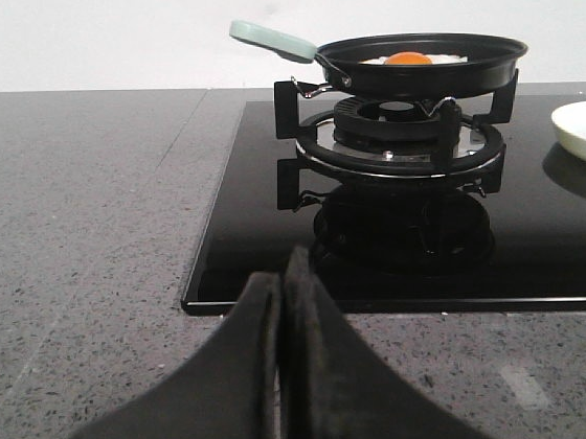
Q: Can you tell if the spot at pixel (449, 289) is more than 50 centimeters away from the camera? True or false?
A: False.
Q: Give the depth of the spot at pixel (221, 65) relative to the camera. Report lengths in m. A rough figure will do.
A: 0.70 meters.
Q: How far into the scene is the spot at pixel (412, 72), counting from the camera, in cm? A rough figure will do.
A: 35 centimeters.
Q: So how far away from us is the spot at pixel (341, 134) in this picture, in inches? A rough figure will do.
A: 17 inches.
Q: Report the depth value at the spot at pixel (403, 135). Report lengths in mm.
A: 402 millimeters.
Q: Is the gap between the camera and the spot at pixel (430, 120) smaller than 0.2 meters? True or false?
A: False.
